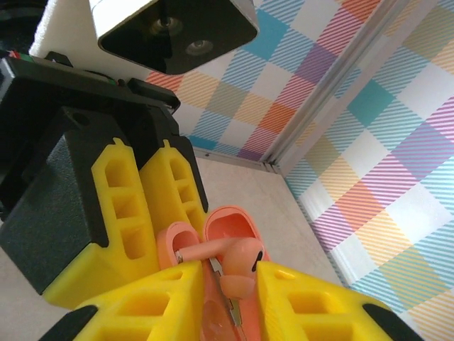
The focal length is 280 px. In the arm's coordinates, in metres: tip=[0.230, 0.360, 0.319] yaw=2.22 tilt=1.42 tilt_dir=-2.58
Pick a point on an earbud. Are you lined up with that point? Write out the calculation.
Earbud: pixel (240, 258)
Going straight down, the gripper lands at: (215, 289)
Error right in the picture ≈ 0.005 m
Error up in the picture ≈ 0.008 m
Picture right, in the arm's axes = (cos(yaw), sin(yaw)) = (cos(2.22), sin(2.22)) = (-0.605, 0.797)
Picture up, in the arm's axes = (-sin(yaw), cos(yaw)) = (-0.797, -0.605)
Move = error right × picture right + error up × picture up = 0.005 × (-0.605, 0.797) + 0.008 × (-0.797, -0.605) = (-0.009, -0.001) m
Goal = tip + move = (0.230, 0.360) + (-0.009, -0.001) = (0.221, 0.359) m
Length of the move = √((-0.009)² + (-0.001)²) = 0.009 m
Lined up (within 0.02 m)? 0.009 < 0.02, so yes
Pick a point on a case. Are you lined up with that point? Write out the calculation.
Case: pixel (235, 221)
Going straight down, the gripper lands at: (215, 289)
Error right in the picture ≈ 0.004 m
Error up in the picture ≈ 0.027 m
Picture right, in the arm's axes = (cos(yaw), sin(yaw)) = (cos(2.22), sin(2.22)) = (-0.605, 0.797)
Picture up, in the arm's axes = (-sin(yaw), cos(yaw)) = (-0.797, -0.605)
Move = error right × picture right + error up × picture up = 0.004 × (-0.605, 0.797) + 0.027 × (-0.797, -0.605) = (-0.024, -0.013) m
Goal = tip + move = (0.230, 0.360) + (-0.024, -0.013) = (0.206, 0.347) m
Length of the move = √((-0.024)² + (-0.013)²) = 0.027 m
Lined up (within 0.02 m)? 0.027 ≥ 0.02, so no
